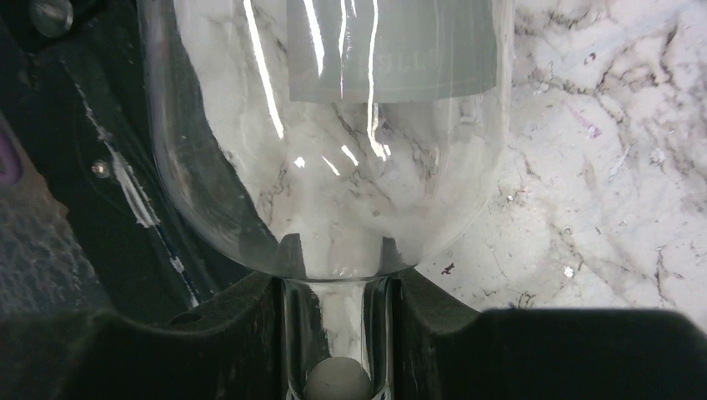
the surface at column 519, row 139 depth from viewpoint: 195 mm
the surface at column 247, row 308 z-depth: 80 mm
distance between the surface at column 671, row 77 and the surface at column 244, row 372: 230 mm
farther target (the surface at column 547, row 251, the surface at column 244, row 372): the surface at column 547, row 251
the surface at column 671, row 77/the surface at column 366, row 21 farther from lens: the surface at column 671, row 77
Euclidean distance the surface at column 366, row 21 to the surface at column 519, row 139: 141 mm
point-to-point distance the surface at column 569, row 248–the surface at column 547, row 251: 12 mm
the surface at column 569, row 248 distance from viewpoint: 198 mm
